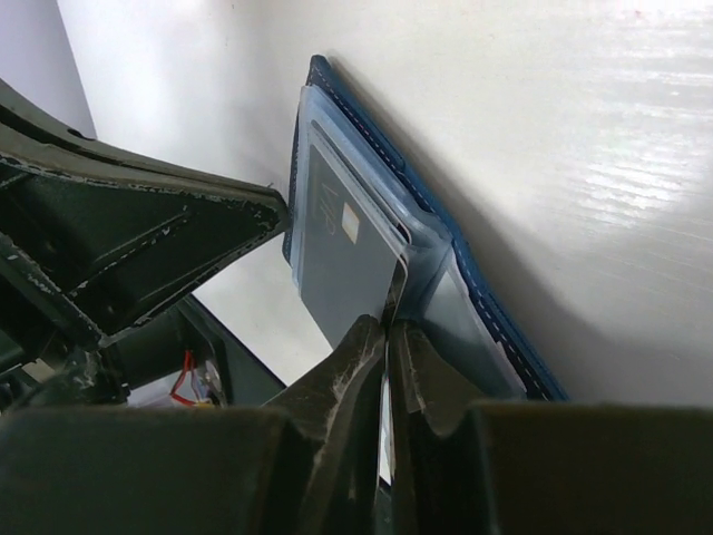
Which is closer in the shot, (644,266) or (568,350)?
(644,266)

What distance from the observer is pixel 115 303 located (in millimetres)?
186

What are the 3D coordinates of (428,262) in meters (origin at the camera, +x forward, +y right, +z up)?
(0.128, 0.019, 0.001)

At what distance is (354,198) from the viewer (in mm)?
149

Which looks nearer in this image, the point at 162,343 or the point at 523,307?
the point at 523,307

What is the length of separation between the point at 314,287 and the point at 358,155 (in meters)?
0.070

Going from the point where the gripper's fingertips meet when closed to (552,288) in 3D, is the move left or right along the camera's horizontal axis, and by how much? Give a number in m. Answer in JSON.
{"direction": "right", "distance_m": 0.039}

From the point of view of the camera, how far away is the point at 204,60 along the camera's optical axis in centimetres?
25.7

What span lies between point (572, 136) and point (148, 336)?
1.419 ft

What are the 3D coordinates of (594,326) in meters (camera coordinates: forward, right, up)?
(0.108, 0.056, -0.014)

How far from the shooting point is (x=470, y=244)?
0.134 m

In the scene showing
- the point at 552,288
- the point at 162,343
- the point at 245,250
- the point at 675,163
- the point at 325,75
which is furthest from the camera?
the point at 162,343

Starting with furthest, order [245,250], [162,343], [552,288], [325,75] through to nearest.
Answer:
[162,343] → [245,250] → [325,75] → [552,288]

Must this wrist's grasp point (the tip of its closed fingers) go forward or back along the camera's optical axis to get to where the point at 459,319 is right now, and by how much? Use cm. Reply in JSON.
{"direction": "back", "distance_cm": 2.5}

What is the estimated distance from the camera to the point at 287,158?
212mm

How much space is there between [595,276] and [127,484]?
100 millimetres

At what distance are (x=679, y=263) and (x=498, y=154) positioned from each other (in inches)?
1.89

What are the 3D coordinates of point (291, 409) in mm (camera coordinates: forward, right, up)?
(76, -10, -22)

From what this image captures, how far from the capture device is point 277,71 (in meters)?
0.196

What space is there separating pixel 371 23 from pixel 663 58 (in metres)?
0.086

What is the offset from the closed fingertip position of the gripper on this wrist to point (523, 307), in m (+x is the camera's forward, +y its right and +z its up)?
(-0.024, 0.035, 0.007)

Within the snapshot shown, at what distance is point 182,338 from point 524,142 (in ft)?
1.382

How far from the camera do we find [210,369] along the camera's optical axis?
0.437 meters

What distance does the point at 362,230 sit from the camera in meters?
0.148

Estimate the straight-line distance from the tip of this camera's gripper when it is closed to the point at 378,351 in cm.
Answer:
3.6

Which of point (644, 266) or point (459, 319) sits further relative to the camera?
point (459, 319)

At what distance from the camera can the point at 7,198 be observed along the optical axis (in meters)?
0.162
